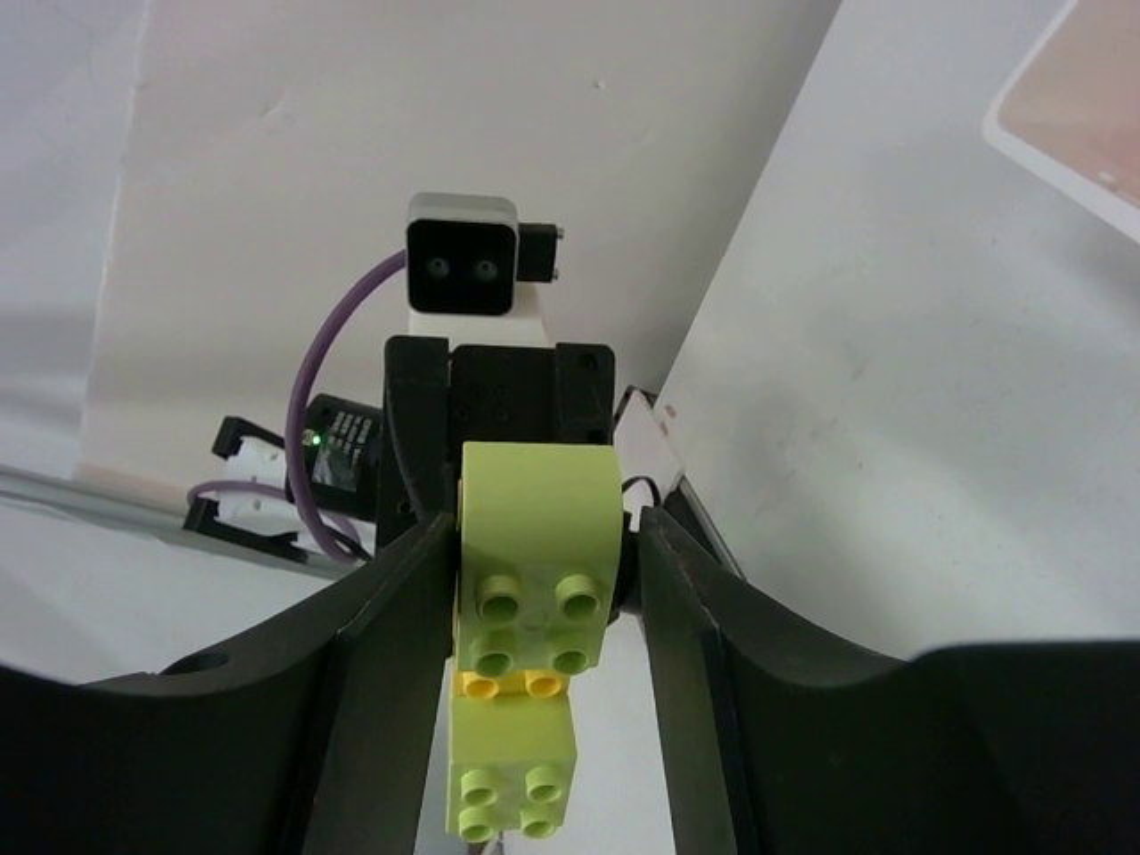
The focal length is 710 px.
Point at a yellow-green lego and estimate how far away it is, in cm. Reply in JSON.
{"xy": [540, 506], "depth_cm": 13.7}
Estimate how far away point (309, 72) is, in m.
0.629
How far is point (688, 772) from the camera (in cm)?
9.3
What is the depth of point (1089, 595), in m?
0.268
